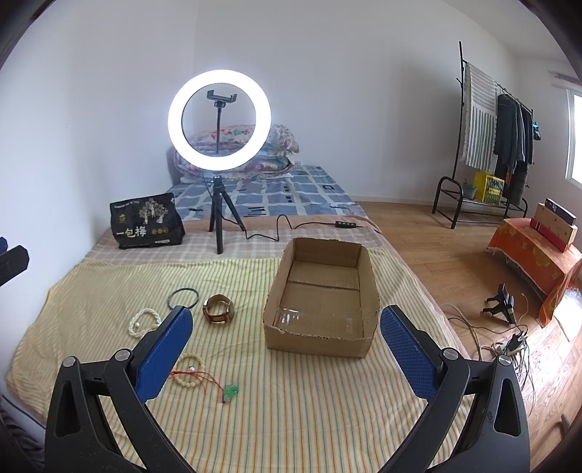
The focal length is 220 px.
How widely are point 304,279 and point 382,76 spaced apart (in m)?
1.827

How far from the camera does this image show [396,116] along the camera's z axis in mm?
1508

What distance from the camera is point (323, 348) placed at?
0.291 metres

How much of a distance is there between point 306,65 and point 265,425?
6.334 ft

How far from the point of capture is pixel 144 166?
89.5 cm

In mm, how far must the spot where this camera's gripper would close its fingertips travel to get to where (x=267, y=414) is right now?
215

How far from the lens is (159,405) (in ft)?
0.710

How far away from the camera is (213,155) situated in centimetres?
51.0

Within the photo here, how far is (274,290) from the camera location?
371mm

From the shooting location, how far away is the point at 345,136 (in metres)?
1.620

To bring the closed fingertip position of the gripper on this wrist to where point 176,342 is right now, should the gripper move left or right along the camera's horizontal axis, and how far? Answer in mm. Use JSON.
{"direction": "left", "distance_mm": 49}

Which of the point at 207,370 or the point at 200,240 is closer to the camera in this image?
the point at 207,370

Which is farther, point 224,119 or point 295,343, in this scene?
point 224,119

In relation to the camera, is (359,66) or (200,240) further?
(359,66)

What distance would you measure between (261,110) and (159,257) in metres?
0.453

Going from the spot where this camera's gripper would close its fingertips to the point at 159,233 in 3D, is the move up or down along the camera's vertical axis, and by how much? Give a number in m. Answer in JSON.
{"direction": "up", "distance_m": 0.063}

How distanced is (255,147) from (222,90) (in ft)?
0.580

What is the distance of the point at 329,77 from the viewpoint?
136.4cm

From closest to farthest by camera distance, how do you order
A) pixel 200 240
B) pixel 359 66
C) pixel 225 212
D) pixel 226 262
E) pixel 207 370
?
pixel 207 370 → pixel 226 262 → pixel 200 240 → pixel 225 212 → pixel 359 66

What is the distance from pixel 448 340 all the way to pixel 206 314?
1.473 ft

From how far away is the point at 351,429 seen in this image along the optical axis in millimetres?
203

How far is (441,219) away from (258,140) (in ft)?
5.936

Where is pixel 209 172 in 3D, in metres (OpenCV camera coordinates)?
(-0.454, -0.412, 1.230)

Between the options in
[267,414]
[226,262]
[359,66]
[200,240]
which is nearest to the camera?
[267,414]

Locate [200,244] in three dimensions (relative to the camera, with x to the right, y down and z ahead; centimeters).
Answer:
(-24.1, 0.7, 60.2)

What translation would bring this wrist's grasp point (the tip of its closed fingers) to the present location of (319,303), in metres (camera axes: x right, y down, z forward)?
(0.060, 0.078, 0.276)

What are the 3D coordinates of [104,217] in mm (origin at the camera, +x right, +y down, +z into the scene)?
(-675, -93, 627)
